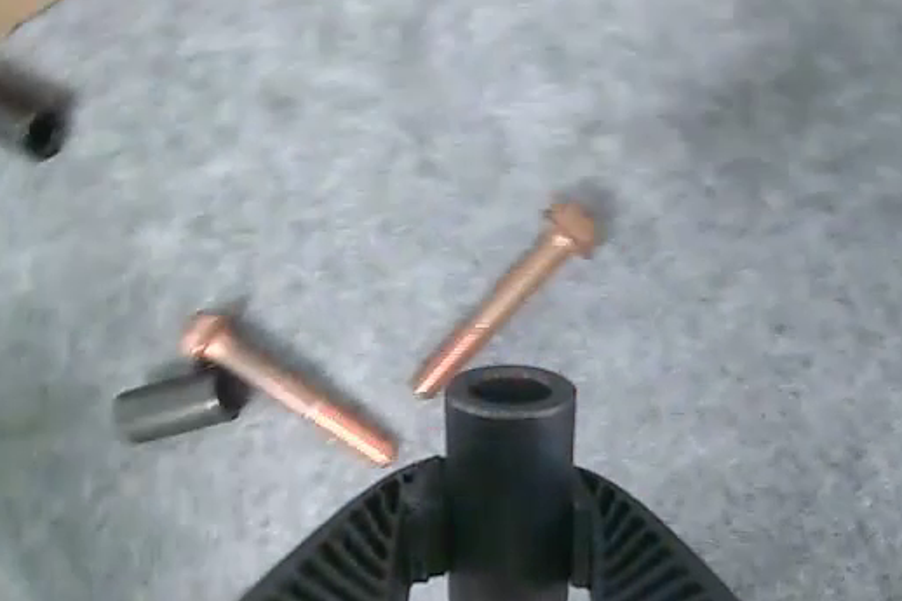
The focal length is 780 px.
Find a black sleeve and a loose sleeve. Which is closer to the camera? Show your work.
Black sleeve: pixel (509, 446), depth ≈ 10.5 cm
Loose sleeve: pixel (176, 406), depth ≈ 24.2 cm
Comparison: 10.5 < 24.2
Closer to the camera: black sleeve
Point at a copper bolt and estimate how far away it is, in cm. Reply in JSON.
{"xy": [505, 295], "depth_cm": 23.8}
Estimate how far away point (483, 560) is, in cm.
11.1
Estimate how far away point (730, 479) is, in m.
0.242
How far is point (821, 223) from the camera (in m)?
0.231
